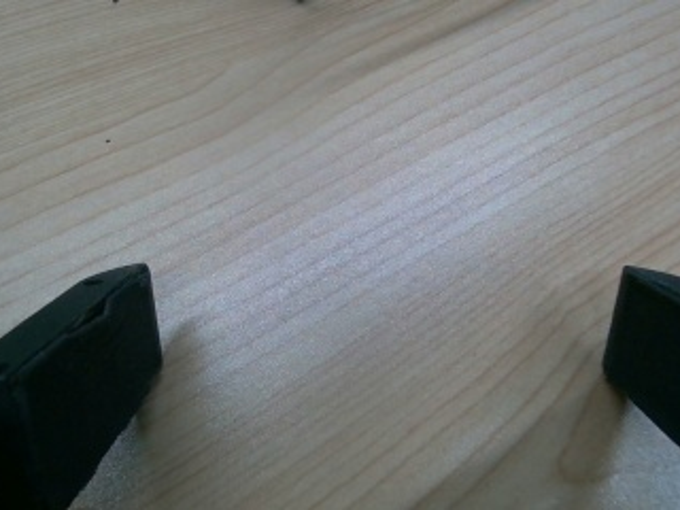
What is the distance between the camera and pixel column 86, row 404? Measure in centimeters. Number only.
7

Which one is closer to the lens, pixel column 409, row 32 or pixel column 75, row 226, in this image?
pixel column 75, row 226

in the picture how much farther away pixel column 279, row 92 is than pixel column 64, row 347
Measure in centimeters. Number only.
7

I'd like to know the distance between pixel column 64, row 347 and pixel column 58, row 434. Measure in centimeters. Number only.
1

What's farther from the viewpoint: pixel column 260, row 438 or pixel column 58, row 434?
pixel column 260, row 438

